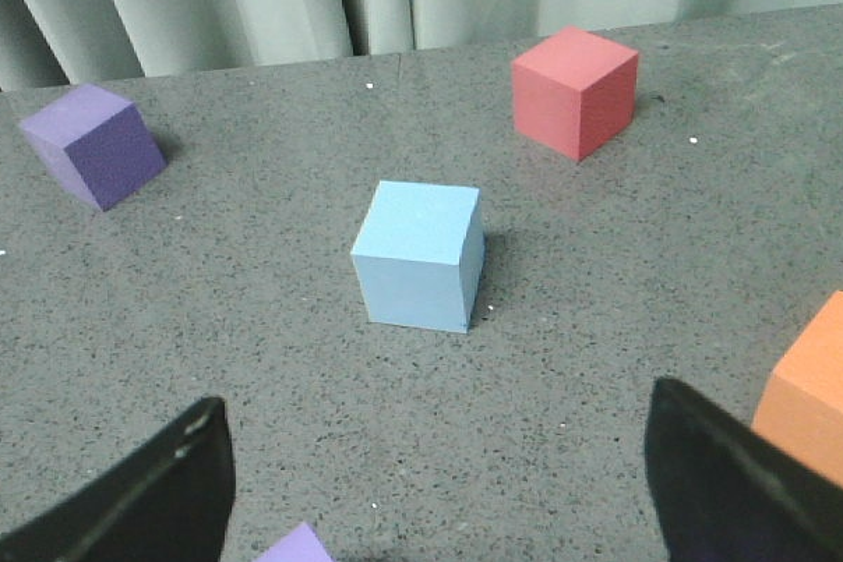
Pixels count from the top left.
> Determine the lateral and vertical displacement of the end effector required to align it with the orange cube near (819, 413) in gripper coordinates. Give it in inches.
6.0 right, 3.5 down
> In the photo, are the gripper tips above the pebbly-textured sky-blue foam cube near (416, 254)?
no
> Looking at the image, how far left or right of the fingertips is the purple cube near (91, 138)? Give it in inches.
9.5 left
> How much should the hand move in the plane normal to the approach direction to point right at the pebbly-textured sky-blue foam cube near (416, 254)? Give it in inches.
0.5 left, 2.2 down
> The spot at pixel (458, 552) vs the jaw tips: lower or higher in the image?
lower
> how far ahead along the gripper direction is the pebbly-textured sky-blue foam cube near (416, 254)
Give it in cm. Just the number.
23.9
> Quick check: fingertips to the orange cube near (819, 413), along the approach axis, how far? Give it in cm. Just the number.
14.4
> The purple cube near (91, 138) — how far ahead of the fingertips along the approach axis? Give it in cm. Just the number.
37.4
